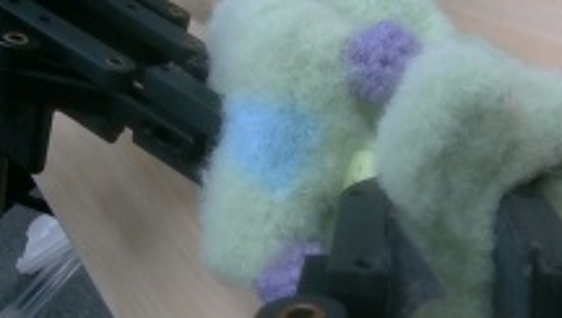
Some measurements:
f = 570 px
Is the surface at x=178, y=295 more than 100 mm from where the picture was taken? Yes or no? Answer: yes
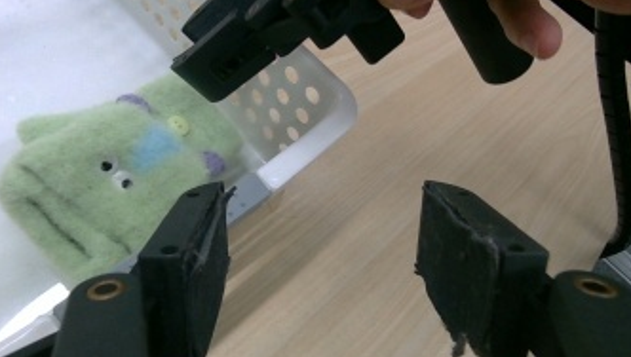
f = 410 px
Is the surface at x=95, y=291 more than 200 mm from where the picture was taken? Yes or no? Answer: no
